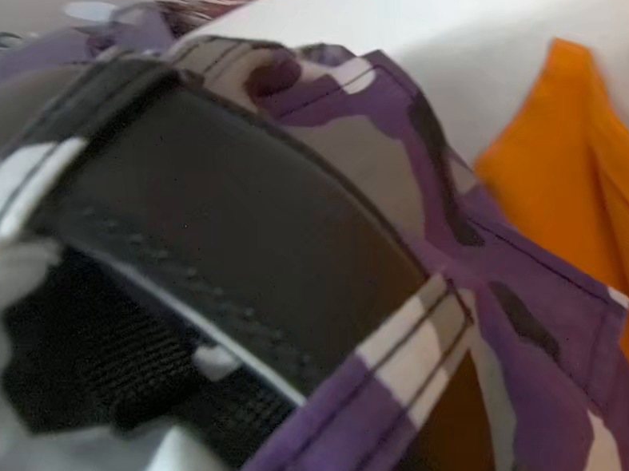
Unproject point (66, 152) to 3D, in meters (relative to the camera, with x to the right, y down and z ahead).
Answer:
(-0.026, -0.009, 0.070)

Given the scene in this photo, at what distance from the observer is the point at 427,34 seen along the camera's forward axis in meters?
0.392

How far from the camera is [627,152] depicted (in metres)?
0.221

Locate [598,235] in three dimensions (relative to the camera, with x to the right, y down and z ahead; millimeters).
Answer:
(134, 1, 233)

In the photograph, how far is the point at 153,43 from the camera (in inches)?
24.29

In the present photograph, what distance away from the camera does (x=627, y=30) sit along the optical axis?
27.7 centimetres

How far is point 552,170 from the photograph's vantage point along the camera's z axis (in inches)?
10.28

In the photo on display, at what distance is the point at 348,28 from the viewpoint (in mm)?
460

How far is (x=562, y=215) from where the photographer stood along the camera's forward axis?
24.6 centimetres

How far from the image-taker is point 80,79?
7.9 cm

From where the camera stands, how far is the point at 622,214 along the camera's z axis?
0.217 meters
